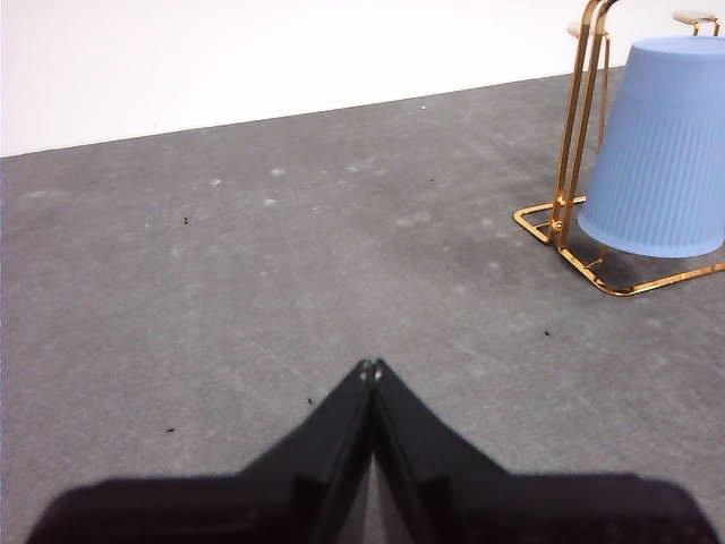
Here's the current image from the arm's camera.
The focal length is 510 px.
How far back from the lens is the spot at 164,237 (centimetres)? 43.4 cm
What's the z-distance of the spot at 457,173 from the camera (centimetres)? 50.6 cm
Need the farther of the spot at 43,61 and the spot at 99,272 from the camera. the spot at 43,61
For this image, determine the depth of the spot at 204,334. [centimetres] 32.6 cm
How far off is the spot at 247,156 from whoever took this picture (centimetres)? 57.9 cm
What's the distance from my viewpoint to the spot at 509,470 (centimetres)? 23.4 cm
